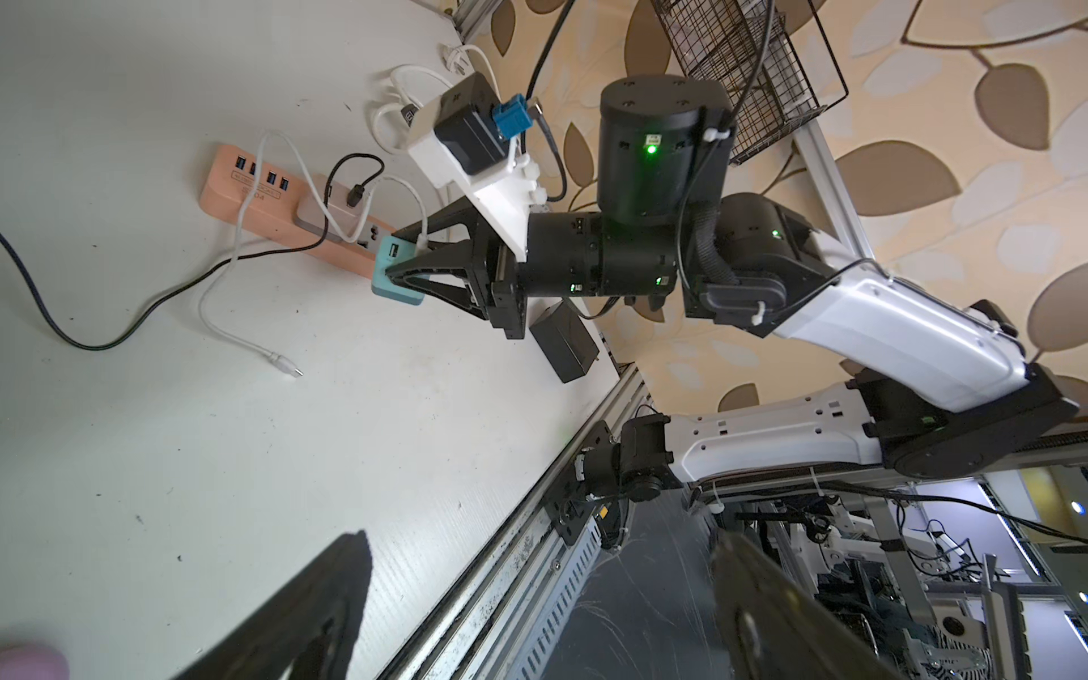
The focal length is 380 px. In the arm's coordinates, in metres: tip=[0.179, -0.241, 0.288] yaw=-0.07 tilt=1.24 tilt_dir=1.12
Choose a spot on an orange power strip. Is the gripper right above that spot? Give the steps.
Orange power strip: at (270, 218)
Spot straight below the gripper: (231, 593)
Gap right in the picture ≈ -0.078 m, after correcting for the viewing angle (in raw pixels, the point is right of the landing spot)
Gap up in the picture ≈ 0.245 m
Picture right, in the arm's axes = (cos(yaw), sin(yaw)) = (cos(-0.07), sin(-0.07)) = (0.998, -0.070)
Picture up, in the arm's axes = (-sin(yaw), cos(yaw)) = (0.070, 0.998)
Move = gap right × picture right + gap up × picture up = -0.078 × (0.998, -0.070) + 0.245 × (0.070, 0.998) = (-0.061, 0.250) m
New position = tip + move = (0.179, -0.241) + (-0.061, 0.250) = (0.118, 0.009) m
Length of the move = √((-0.061)² + 0.250²) = 0.257 m
Lined up (within 0.02 m)? 0.257 ≥ 0.02, so no
